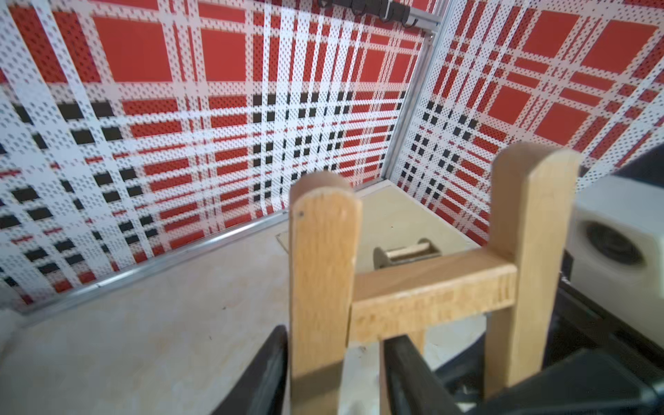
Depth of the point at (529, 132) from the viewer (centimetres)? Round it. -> roughly 57 centimetres
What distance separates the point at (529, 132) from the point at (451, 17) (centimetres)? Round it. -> roughly 35 centimetres
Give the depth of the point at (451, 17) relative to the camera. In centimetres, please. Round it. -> roughly 62 centimetres
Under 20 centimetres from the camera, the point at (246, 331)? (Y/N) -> N
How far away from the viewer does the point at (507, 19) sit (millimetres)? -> roughly 540 millimetres
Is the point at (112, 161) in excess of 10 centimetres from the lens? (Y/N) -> Y
